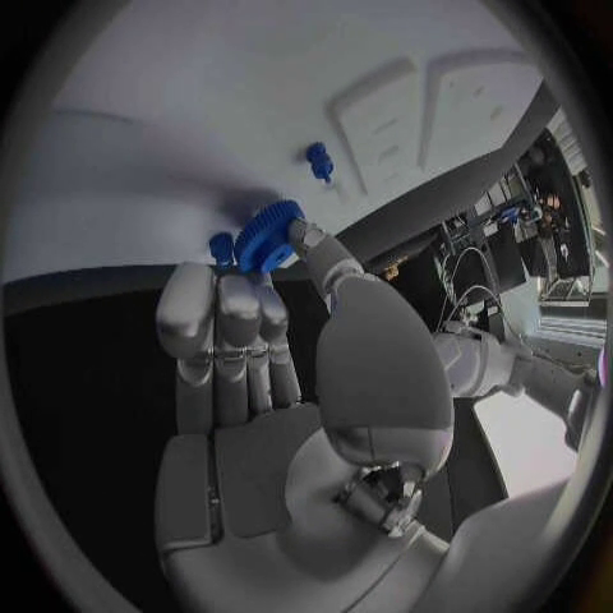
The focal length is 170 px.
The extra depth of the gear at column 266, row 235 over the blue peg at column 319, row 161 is 21 mm.
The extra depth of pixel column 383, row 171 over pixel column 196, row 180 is 50 mm.
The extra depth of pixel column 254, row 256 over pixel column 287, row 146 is 36 mm.
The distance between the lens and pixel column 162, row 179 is 65 mm.
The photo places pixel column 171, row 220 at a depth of 93 mm.
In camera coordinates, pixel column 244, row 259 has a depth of 116 mm.
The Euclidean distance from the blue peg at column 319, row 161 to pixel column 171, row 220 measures 102 mm.
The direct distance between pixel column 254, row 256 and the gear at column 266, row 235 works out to 17 mm.
